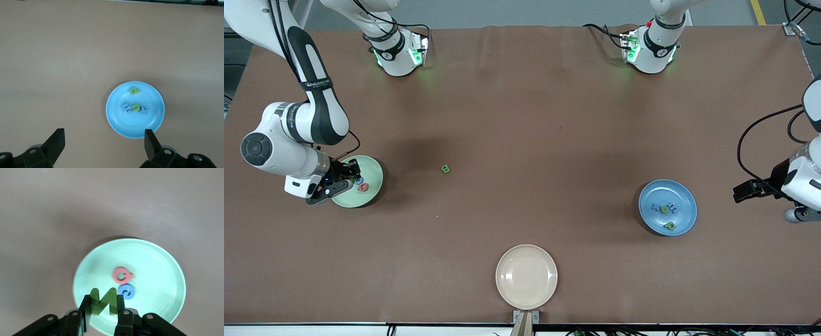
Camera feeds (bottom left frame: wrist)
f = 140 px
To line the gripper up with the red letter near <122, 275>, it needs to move 30 mm right.
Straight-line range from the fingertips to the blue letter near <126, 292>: 100 mm.
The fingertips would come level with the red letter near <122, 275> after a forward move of 93 mm.
